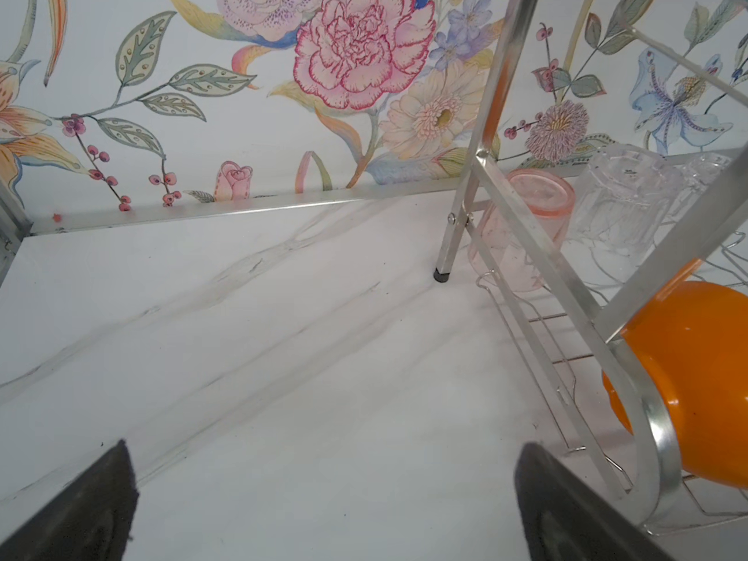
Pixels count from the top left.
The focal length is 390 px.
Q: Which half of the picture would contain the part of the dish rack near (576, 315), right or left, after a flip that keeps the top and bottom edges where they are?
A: Left.
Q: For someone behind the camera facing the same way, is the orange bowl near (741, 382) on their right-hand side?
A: Yes.
